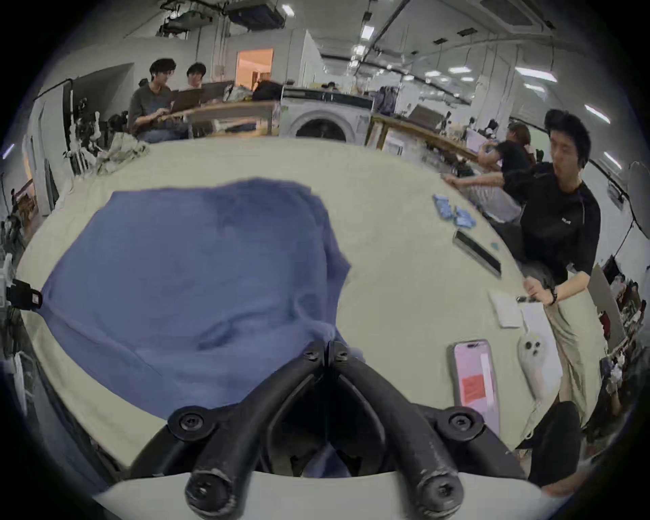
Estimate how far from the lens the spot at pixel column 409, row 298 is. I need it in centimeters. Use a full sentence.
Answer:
The spot at pixel column 409, row 298 is at a depth of 24.1 centimetres.
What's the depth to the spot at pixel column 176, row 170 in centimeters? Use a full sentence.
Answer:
Along the camera's viewing axis, the spot at pixel column 176, row 170 is 43.2 centimetres out.
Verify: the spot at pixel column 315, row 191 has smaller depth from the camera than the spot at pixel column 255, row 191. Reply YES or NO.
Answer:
NO
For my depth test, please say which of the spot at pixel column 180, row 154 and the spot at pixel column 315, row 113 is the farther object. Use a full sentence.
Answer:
Of the pair the spot at pixel column 180, row 154 and the spot at pixel column 315, row 113, the one farther out is the spot at pixel column 315, row 113.
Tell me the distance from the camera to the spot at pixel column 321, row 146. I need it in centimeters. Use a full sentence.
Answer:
The range from the camera to the spot at pixel column 321, row 146 is 71.8 centimetres.
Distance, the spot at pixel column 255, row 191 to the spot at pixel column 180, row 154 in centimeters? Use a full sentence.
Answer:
The 3D distance between the spot at pixel column 255, row 191 and the spot at pixel column 180, row 154 comes to 61.1 centimetres.
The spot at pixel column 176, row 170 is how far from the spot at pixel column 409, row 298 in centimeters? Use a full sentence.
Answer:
The direct distance between the spot at pixel column 409, row 298 and the spot at pixel column 176, row 170 works out to 68.0 centimetres.
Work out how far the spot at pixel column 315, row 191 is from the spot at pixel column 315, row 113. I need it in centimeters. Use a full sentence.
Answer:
Taking depth into account, the spot at pixel column 315, row 191 and the spot at pixel column 315, row 113 are 97.0 centimetres apart.
